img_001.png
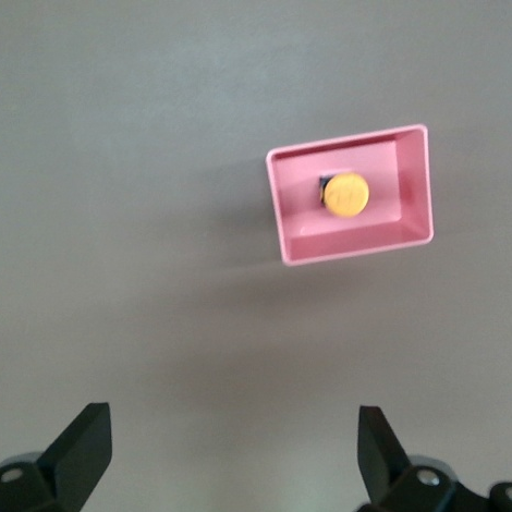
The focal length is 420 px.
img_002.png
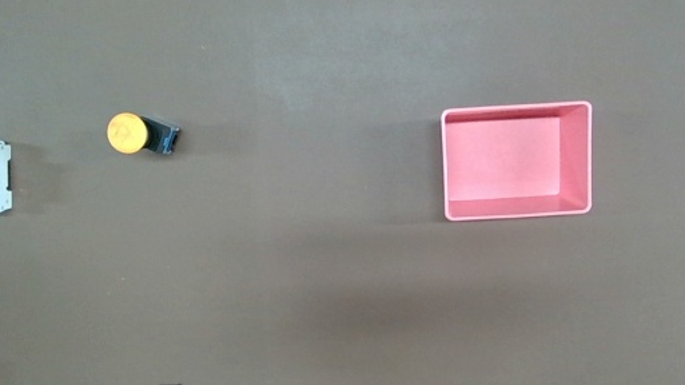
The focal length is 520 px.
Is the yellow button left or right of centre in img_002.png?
left
